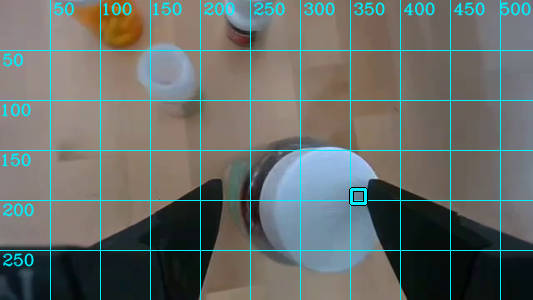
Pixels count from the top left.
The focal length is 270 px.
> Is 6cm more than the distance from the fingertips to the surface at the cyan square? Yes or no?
yes
